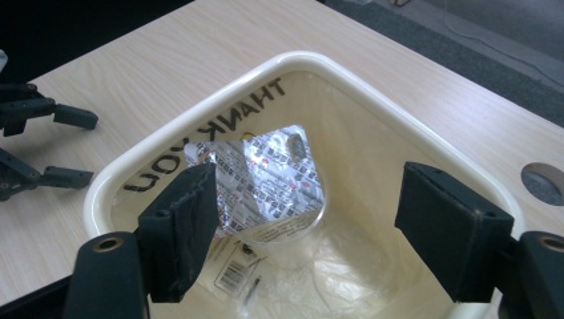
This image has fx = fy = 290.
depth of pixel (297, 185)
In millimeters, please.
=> roughly 187 millimeters
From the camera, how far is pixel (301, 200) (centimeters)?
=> roughly 19 centimeters
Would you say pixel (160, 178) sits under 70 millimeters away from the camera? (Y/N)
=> N
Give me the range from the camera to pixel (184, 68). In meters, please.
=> roughly 0.40 meters
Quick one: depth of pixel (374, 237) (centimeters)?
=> roughly 26 centimeters
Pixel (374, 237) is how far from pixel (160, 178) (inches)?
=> roughly 7 inches
